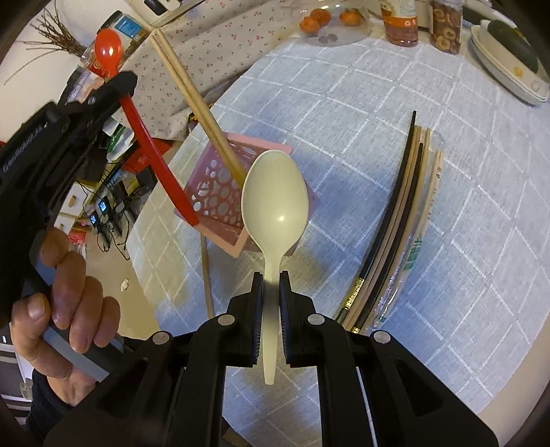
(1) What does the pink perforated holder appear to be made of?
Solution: Plastic
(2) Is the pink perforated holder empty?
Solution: No, the holder contains long, thin sticks.
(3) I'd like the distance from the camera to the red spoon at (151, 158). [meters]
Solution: 0.118
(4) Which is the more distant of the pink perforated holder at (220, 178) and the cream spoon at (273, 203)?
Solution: pink perforated holder
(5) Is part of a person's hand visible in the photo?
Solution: Yes, at the left.
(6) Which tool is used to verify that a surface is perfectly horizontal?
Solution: A spirit level
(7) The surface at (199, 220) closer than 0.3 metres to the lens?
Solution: yes
